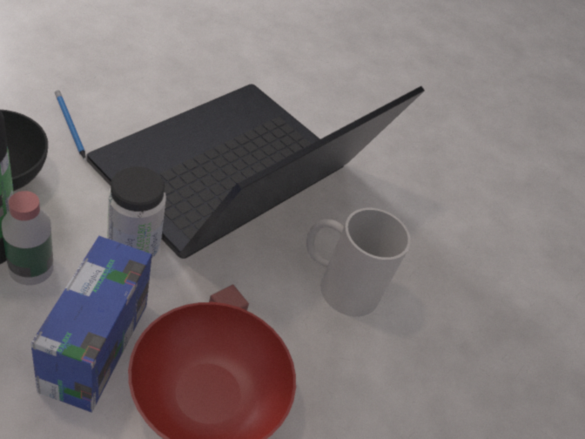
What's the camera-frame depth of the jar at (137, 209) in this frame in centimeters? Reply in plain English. The distance between the camera and the jar at (137, 209) comes out to 73.2 cm.
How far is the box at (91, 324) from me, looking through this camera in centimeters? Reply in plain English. The box at (91, 324) appears at a camera distance of 62.9 cm.
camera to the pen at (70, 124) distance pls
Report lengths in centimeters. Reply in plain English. The estimated depth of the pen at (70, 124) from the camera is 92.4 cm.
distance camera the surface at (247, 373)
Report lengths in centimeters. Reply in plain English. The surface at (247, 373) appears at a camera distance of 73.4 cm.
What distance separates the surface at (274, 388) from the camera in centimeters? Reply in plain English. The camera sees the surface at (274, 388) at a depth of 71.3 cm.
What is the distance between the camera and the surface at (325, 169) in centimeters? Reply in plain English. The distance from the camera to the surface at (325, 169) is 90.5 cm.
